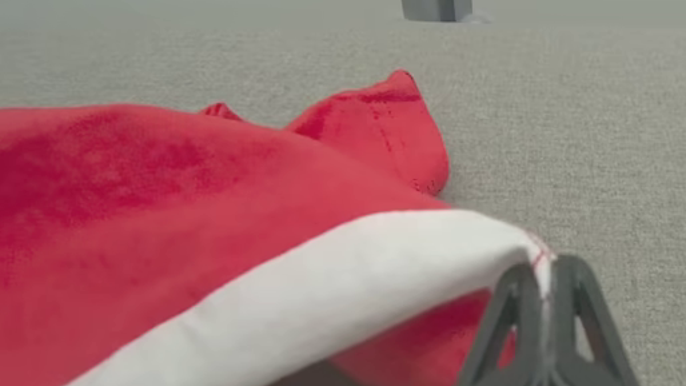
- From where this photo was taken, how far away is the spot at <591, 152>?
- I'd say 232mm.
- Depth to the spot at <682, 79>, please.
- Somewhere near 271mm.
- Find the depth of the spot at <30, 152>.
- 178mm or so.
